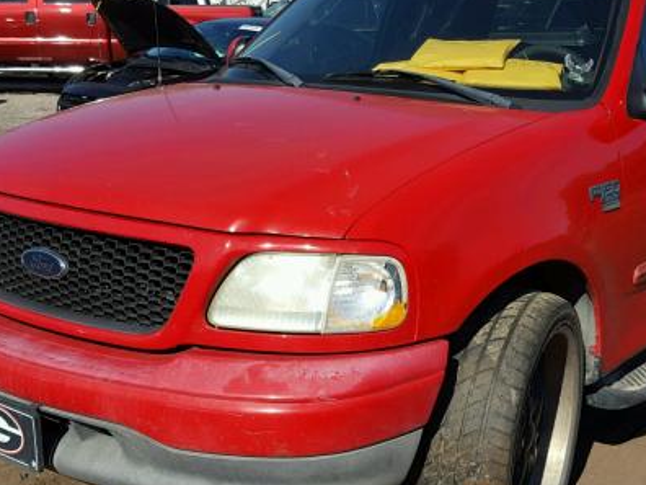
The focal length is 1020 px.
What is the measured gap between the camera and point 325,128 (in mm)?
2975

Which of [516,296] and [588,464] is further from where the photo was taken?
[588,464]

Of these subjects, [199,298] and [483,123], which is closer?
[199,298]

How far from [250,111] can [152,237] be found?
81 centimetres

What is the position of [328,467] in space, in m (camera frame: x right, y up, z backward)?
(0.01, -0.53, -2.42)

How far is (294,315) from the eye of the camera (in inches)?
97.0

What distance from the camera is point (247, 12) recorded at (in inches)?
790

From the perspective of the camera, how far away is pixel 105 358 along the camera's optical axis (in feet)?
8.54

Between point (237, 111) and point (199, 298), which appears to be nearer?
point (199, 298)

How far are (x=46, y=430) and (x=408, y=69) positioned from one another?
5.62ft

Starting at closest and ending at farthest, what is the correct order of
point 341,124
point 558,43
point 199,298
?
point 199,298
point 341,124
point 558,43

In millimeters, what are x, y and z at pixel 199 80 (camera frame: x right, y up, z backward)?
(-478, 628, -3997)

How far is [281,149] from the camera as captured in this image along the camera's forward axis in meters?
2.81

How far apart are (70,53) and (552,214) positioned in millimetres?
14927

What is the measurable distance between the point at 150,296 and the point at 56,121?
1.03 metres

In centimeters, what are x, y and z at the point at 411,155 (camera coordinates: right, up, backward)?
(24, 23, -273)

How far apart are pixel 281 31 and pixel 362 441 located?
7.41 ft

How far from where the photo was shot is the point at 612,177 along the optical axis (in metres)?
3.12

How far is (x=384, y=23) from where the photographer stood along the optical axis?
156 inches

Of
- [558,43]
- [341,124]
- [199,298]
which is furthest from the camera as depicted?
[558,43]

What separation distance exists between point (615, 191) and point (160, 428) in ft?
5.17

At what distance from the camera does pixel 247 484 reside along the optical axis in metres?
2.44

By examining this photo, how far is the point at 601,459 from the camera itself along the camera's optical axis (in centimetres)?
379
